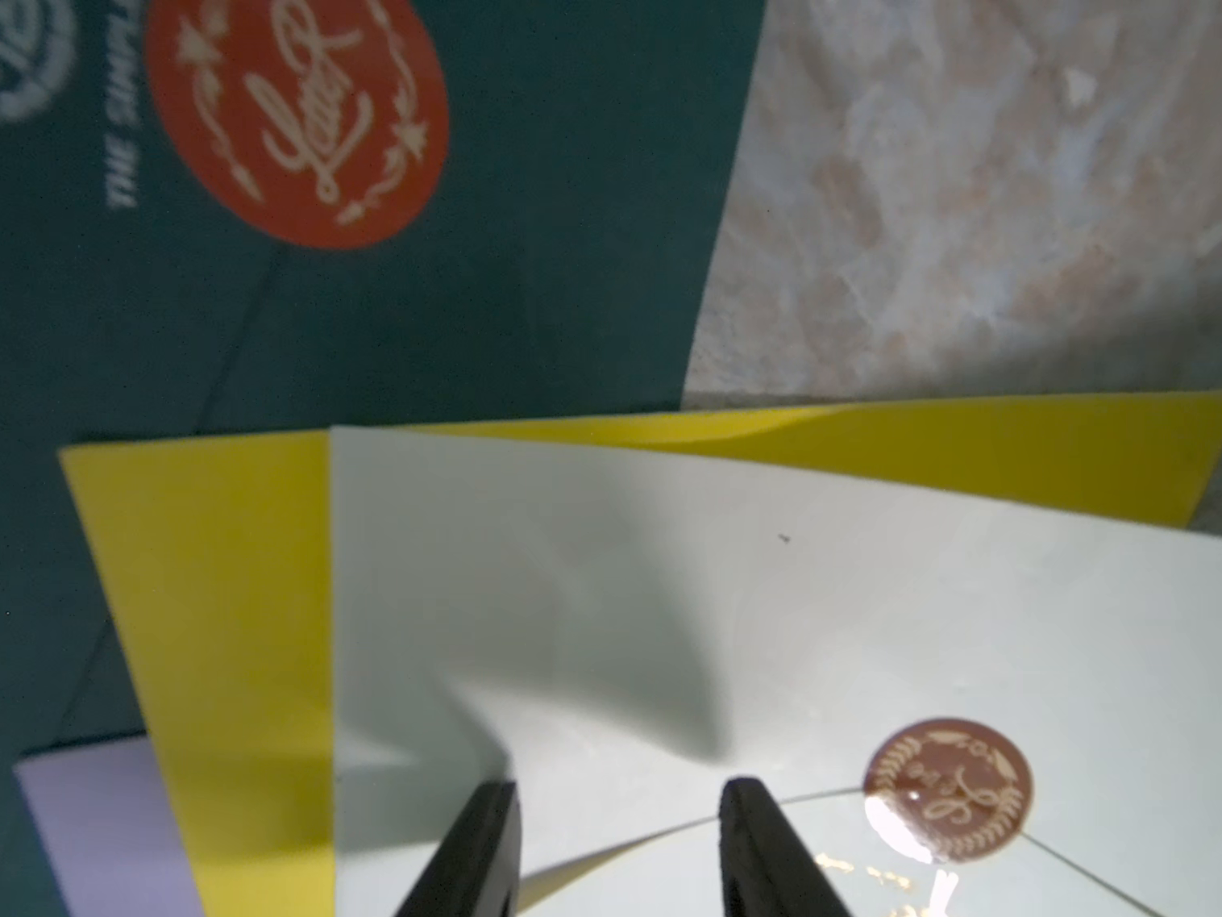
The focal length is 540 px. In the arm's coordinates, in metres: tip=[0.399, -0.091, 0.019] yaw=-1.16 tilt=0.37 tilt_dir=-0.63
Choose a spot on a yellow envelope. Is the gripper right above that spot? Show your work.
Yellow envelope: pixel (202, 515)
Going straight down, the gripper lands at: (600, 749)
Offset right in the image ≈ -0.059 m
Offset up in the image ≈ 0.050 m
Image right, in the arm's axes = (cos(yaw), sin(yaw)) = (cos(-1.16), sin(-1.16)) = (0.399, -0.917)
Image up, in the arm's axes = (-sin(yaw), cos(yaw)) = (0.917, 0.399)
Move = offset right · image right + offset up · image up = -0.059 · (0.399, -0.917) + 0.050 · (0.917, 0.399) = (0.022, 0.074) m
New position = tip + move = (0.399, -0.091) + (0.022, 0.074) = (0.421, -0.017) m
Distance to move = √(0.022² + 0.074²) = 0.077 m
Lined up (within 0.02 m)? 0.077 ≥ 0.02, so no
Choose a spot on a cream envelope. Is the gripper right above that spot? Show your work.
Cream envelope: pixel (626, 627)
Going straight down, the gripper lands at: (600, 749)
Offset right in the image ≈ 0.006 m
Offset up in the image ≈ 0.024 m
Image right, in the arm's axes = (cos(yaw), sin(yaw)) = (cos(-1.16), sin(-1.16)) = (0.399, -0.917)
Image up, in the arm's axes = (-sin(yaw), cos(yaw)) = (0.917, 0.399)
Move = offset right · image right + offset up · image up = 0.006 · (0.399, -0.917) + 0.024 · (0.917, 0.399) = (0.024, 0.004) m
New position = tip + move = (0.399, -0.091) + (0.024, 0.004) = (0.423, -0.087) m
Distance to move = √(0.024² + 0.004²) = 0.024 m
Lined up (within 0.02 m)? 0.024 ≥ 0.02, so no
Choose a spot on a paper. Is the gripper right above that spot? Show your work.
Paper: pixel (94, 791)
Going straight down, the gripper lands at: (600, 749)
Offset right in the image ≈ -0.084 m
Offset up in the image ≈ 0.006 m, after correcting for the viewing angle (in raw pixels, the point is below the landing spot)
Image right, in the arm's axes = (cos(yaw), sin(yaw)) = (cos(-1.16), sin(-1.16)) = (0.399, -0.917)
Image up, in the arm's axes = (-sin(yaw), cos(yaw)) = (0.917, 0.399)
Move = offset right · image right + offset up · image up = -0.084 · (0.399, -0.917) + 0.006 · (0.917, 0.399) = (-0.028, 0.079) m
New position = tip + move = (0.399, -0.091) + (-0.028, 0.079) = (0.371, -0.012) m
Distance to move = √((-0.028)² + 0.079²) = 0.084 m
Lined up (within 0.02 m)? 0.084 ≥ 0.02, so no
